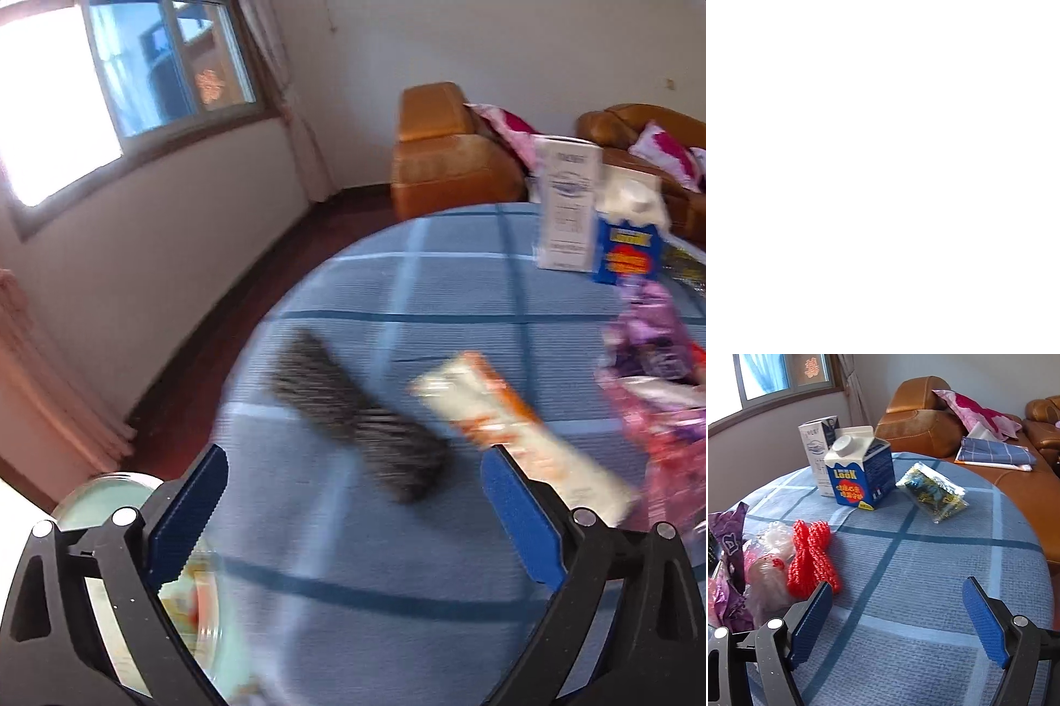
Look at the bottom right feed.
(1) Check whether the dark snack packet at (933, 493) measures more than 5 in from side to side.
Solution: No.
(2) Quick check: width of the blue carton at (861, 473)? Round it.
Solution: 4 in.
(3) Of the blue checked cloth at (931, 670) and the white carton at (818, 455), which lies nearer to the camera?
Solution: The blue checked cloth.
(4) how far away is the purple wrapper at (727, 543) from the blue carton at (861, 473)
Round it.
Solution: 7 in.
